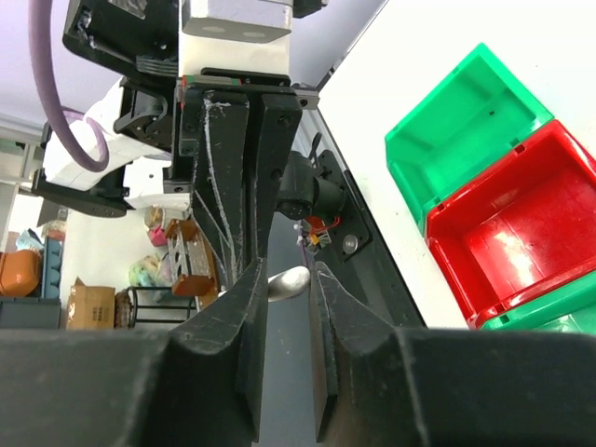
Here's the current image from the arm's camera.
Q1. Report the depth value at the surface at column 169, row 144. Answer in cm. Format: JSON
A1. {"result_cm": 32.4}

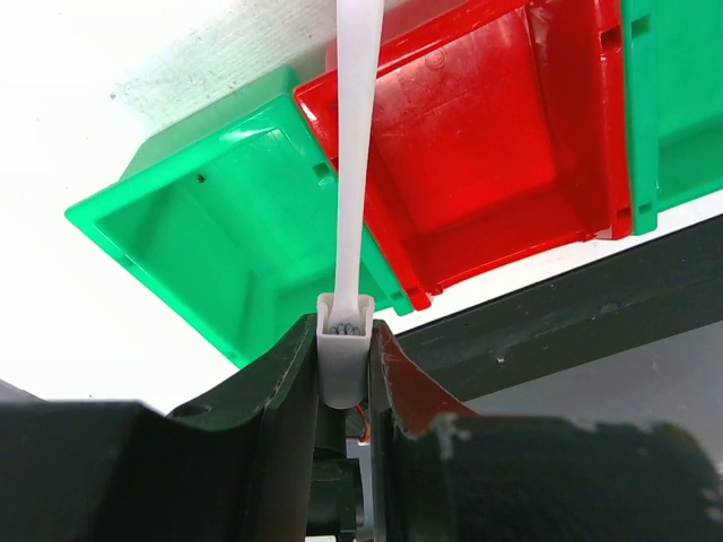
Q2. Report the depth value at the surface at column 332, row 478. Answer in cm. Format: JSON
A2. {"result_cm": 35.1}

